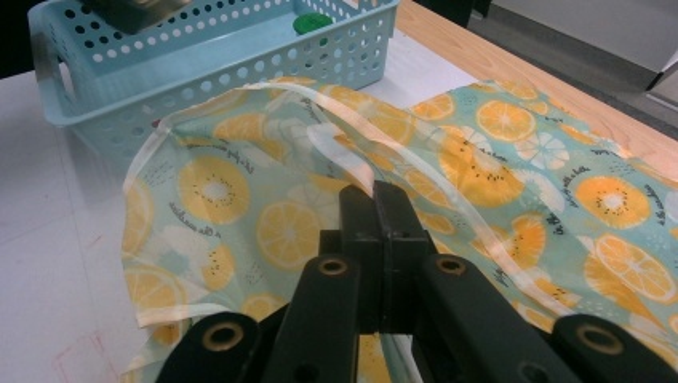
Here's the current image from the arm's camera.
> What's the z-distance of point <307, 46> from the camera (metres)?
Looking through the camera, point <307, 46> is about 0.285 m away.
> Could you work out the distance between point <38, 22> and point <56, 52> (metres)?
The Euclidean distance from point <38, 22> to point <56, 52> measures 0.033 m.
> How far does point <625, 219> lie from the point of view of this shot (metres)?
The camera sees point <625, 219> at a depth of 0.250 m.
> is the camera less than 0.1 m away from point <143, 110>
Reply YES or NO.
NO.
